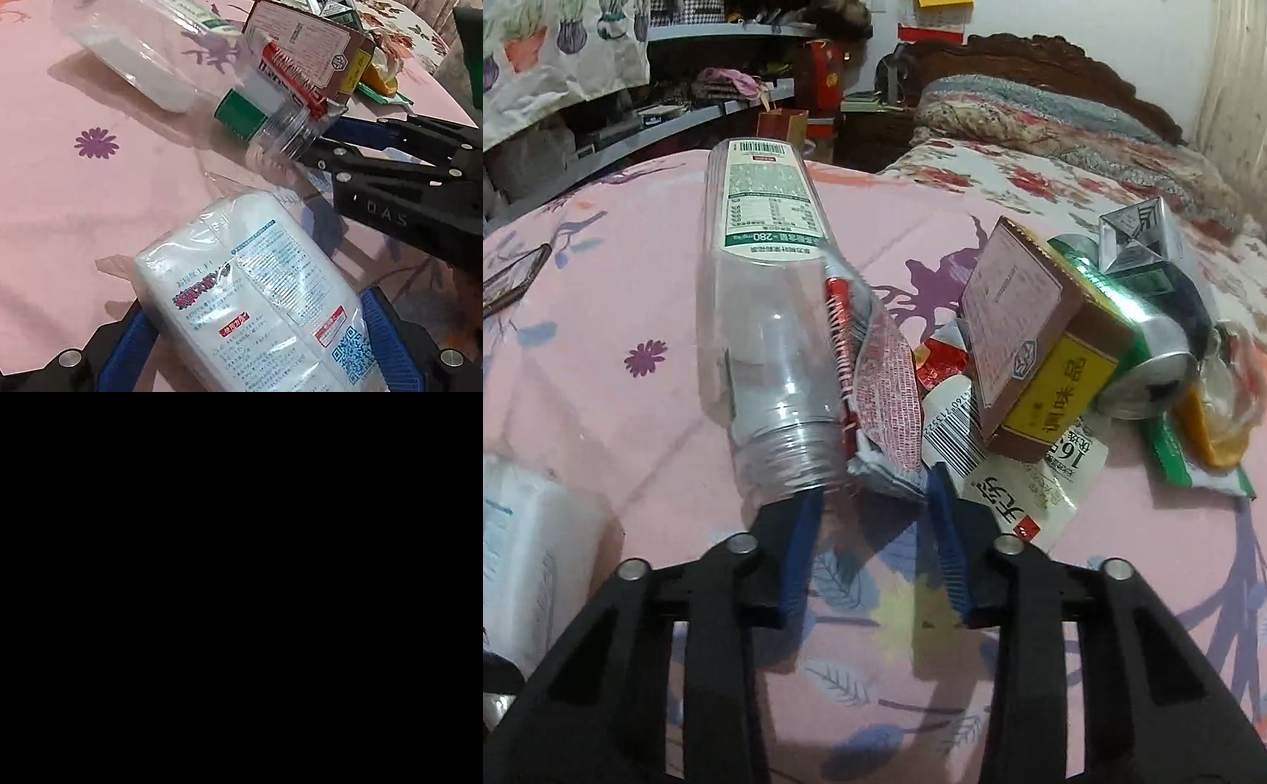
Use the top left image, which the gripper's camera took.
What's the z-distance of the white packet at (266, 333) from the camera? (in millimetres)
approximately 90 millimetres
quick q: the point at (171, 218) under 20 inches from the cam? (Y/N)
Y
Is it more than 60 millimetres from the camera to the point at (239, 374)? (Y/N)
Y
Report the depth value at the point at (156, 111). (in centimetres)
approximately 20.4 centimetres
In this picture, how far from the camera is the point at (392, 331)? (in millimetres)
approximately 82 millimetres
